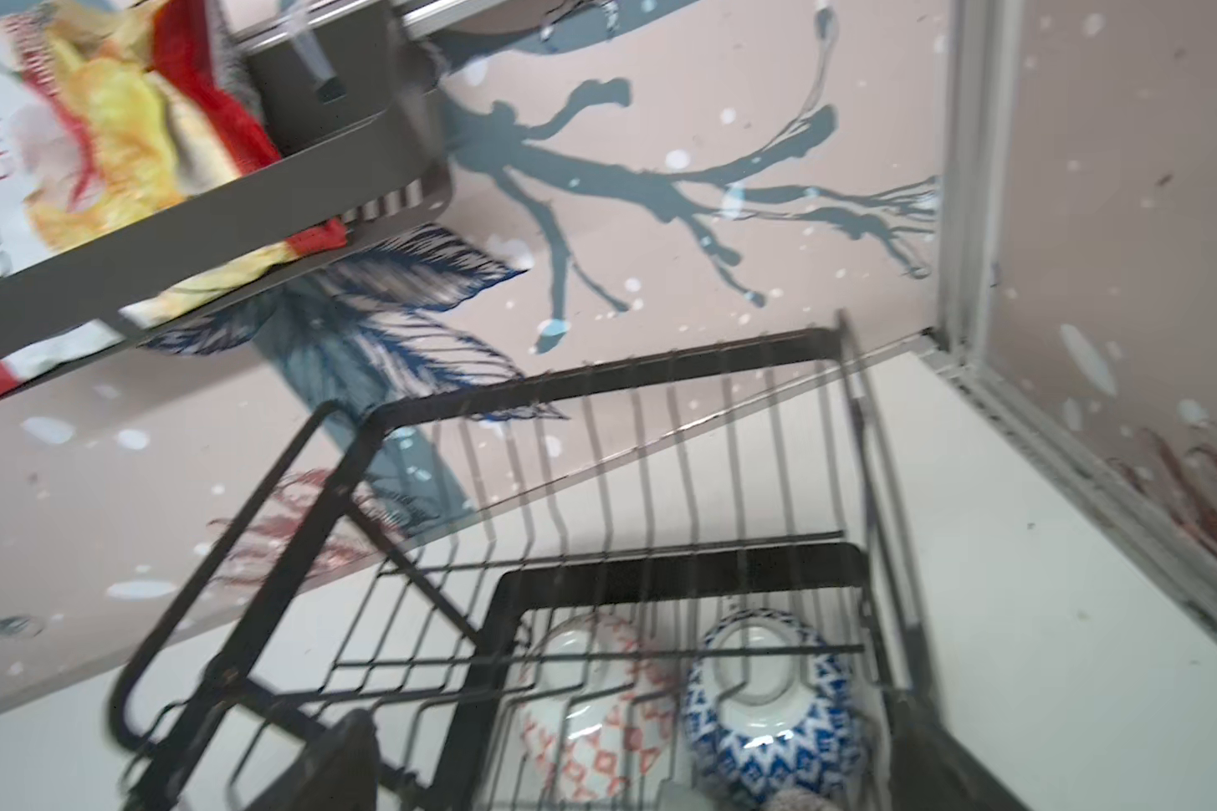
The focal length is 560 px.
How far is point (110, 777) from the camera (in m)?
0.520
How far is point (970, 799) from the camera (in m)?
0.073
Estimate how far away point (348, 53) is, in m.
0.354
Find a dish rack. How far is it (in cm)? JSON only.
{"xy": [719, 513], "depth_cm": 52.5}
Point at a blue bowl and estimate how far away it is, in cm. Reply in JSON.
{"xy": [769, 722], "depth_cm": 31.7}
